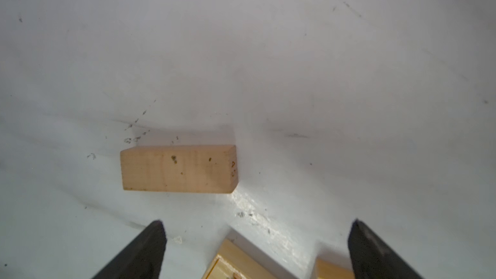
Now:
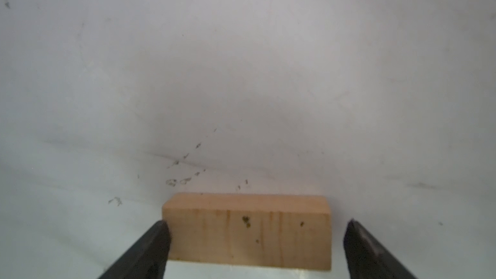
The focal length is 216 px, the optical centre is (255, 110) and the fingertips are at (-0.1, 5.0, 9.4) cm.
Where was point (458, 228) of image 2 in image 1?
[323, 166]
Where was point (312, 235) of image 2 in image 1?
[217, 167]
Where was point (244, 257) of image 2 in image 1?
[174, 186]
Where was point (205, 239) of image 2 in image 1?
[148, 173]
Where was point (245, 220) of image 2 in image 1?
[173, 158]
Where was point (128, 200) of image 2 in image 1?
[100, 155]
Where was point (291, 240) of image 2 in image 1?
[203, 171]
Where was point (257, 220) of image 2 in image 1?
[181, 158]
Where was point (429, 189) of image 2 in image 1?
[302, 138]
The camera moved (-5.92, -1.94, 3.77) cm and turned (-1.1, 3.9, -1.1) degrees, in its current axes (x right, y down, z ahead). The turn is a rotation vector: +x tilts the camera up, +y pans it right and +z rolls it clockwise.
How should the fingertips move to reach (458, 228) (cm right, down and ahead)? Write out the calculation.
In image 1: (323, 166)
Lens distortion: small
Corrected for the turn = (323, 166) rotated by (1.1, -3.9, 1.1) degrees = (306, 162)
Parallax in x = 306 - 458 = -152 px
Pixels from centre = 306 - 255 = 51 px
Depth = (focal length × move right - pixels from centre × move ahead) / parallax = (216 × (-5.92) - 51 × 3.77) / (-152) = (-1278.72 - 192.27) / (-152) = -1470.99 / (-152) = 9.7 cm
Right of the camera ≈ 9.1 cm
Down from the camera ≈ 5.0 cm
Offset = (right, down, depth) - fingertips = (9.1, 5.0, 9.7) - (-0.1, 5.0, 9.4) = (9.2, 0.0, 0.3) cm
Is that point where the fingertips would close? no
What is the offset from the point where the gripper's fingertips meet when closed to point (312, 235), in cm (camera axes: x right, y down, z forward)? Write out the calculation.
In image 1: (217, 167)
Lens distortion: small
Corrected for the turn = (217, 167) rotated by (1.1, -3.9, 1.1) degrees = (201, 162)
Parallax in x = 201 - 312 = -111 px
Pixels from centre = 201 - 255 = -54 px
Depth = (focal length × move right - pixels from centre × move ahead) / parallax = (216 × (-5.92) - (-54) × 3.77) / (-111) = (-1278.72 - (-203.58)) / (-111) = -1075.14 / (-111) = 9.7 cm
Right of the camera ≈ 2.6 cm
Down from the camera ≈ 5.3 cm
Offset = (right, down, depth) - fingertips = (2.6, 5.3, 9.7) - (-0.1, 5.0, 9.4) = (2.7, 0.3, 0.3) cm
Is that point where the fingertips would close? maybe
